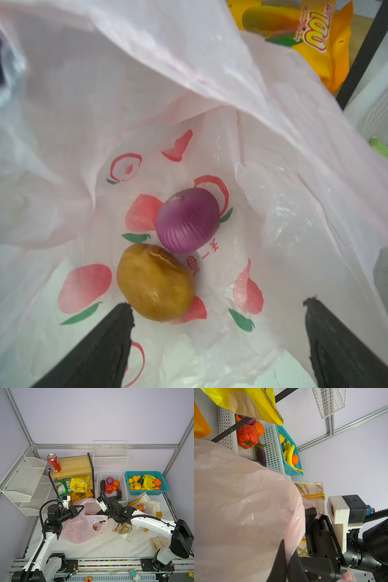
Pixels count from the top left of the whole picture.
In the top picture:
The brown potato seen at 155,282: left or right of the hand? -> Left.
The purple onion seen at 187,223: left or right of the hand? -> Left.
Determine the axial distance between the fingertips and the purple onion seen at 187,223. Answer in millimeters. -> 124 mm.
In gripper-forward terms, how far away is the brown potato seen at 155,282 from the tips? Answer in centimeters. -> 9.5 cm.
